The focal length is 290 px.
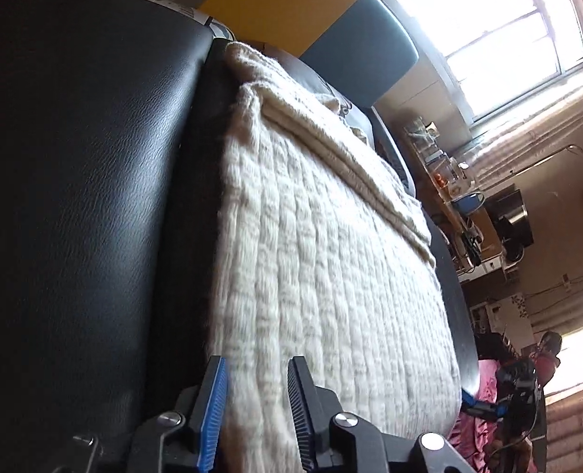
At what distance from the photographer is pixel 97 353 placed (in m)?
0.087

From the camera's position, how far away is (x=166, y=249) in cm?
14.5

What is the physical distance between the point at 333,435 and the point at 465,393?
1.537 ft

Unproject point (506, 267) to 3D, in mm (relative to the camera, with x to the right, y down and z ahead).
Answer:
(2040, 180, 2188)

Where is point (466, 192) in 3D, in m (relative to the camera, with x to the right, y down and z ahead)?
(1.165, -0.338, 1.673)

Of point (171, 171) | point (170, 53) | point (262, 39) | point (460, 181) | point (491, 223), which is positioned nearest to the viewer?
point (171, 171)

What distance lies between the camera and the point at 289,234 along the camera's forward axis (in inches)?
7.31

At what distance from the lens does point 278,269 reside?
16.4 centimetres

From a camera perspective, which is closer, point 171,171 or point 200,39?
point 171,171

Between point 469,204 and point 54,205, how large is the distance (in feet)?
7.800

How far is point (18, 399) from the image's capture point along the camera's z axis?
0.054m

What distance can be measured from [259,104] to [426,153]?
1.449 m

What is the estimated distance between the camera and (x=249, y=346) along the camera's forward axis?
0.123m

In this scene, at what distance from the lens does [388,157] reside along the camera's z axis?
0.998 m

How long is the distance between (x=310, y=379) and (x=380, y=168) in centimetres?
43.5

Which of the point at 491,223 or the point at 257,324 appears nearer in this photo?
the point at 257,324

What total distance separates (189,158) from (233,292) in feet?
0.362

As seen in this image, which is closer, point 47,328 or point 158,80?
point 47,328

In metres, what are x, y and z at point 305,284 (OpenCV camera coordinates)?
(0.008, 0.029, 0.175)

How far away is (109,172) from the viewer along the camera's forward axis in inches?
5.19

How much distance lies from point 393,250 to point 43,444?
1.238 feet

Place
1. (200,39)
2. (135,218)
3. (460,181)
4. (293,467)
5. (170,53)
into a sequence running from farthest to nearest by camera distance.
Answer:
(460,181) > (200,39) > (170,53) > (135,218) > (293,467)

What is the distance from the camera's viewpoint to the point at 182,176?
0.587 feet
